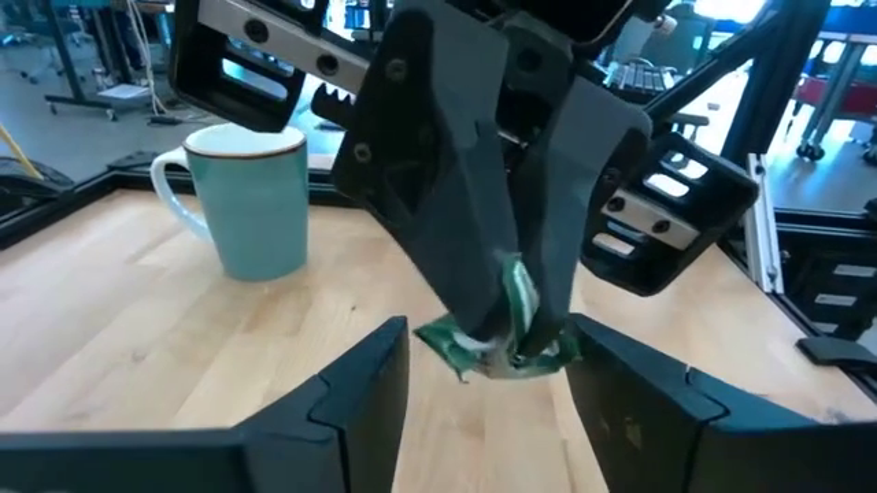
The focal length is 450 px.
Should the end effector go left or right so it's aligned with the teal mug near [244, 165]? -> left
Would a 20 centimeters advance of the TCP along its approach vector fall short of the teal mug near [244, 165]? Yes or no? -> yes
